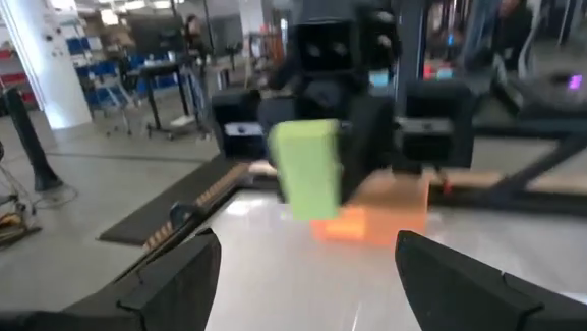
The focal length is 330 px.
Up/down to aim the gripper at the yellow-green block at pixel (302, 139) (camera frame): up
end effector to the yellow-green block axial: 72 mm
